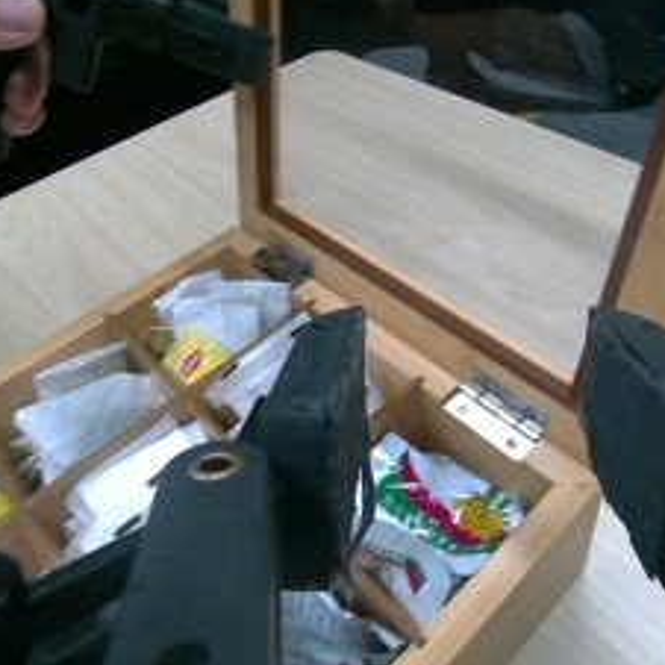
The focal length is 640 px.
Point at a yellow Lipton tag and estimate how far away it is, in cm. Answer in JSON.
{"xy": [192, 357], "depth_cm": 29.3}
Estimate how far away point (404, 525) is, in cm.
23.2
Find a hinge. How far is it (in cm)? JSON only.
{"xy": [510, 425], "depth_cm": 24.0}
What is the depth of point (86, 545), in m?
0.23
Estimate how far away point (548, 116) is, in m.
0.21
